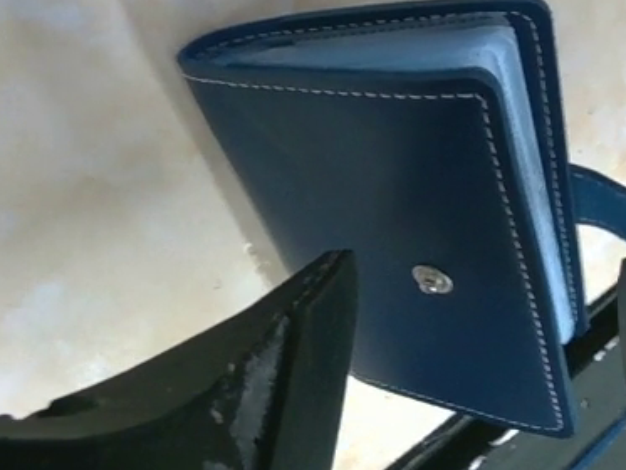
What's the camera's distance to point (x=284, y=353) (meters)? 0.104 meters
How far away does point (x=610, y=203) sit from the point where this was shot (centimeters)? 15.0 centimeters
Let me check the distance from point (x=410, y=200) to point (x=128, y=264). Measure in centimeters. 7.0 centimeters
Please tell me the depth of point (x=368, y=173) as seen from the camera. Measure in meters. 0.146 meters
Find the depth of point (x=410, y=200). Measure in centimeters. 14.3 centimeters
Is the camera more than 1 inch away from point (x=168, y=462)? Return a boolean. true
